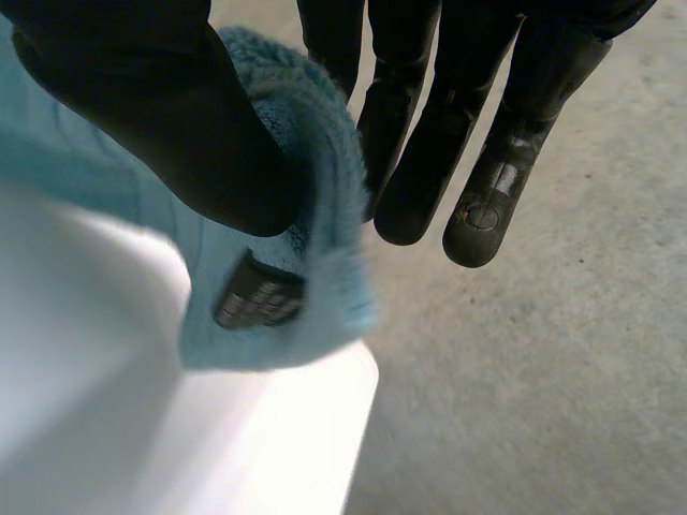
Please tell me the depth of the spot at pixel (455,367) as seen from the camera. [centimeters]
76.1 cm or so.
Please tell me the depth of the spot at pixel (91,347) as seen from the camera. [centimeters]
37.3 cm or so.
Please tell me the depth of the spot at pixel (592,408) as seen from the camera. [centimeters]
71.9 cm or so.
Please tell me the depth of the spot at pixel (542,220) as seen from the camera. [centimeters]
65.6 cm or so.
